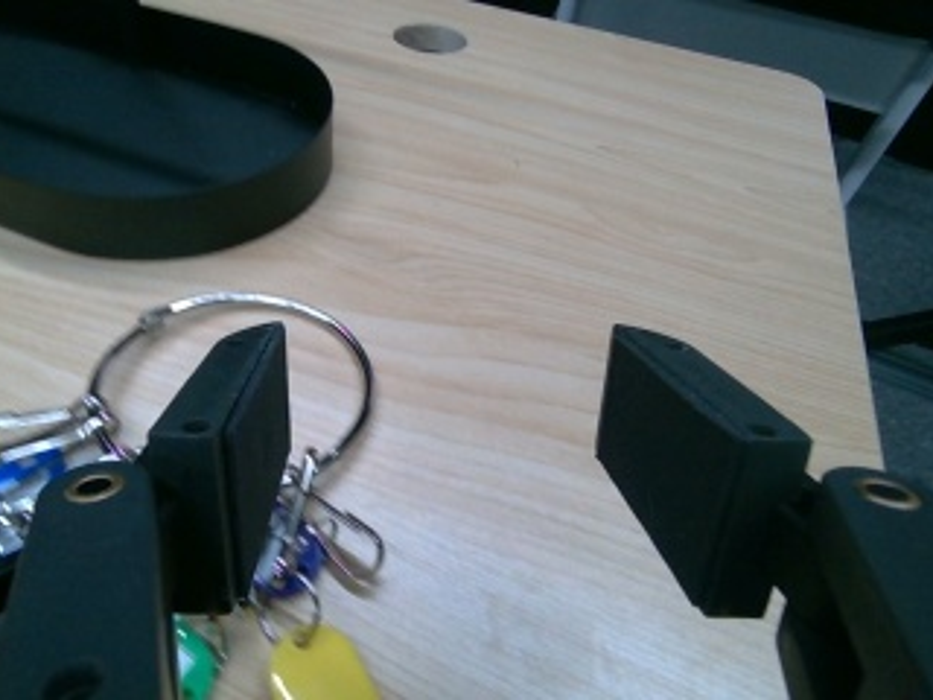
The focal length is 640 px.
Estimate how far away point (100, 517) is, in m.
0.062
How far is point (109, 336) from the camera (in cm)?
21.7
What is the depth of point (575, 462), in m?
0.197
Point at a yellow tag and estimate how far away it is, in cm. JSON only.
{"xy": [319, 672], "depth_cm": 14.4}
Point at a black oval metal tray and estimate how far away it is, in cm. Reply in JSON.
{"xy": [109, 123], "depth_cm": 31.2}
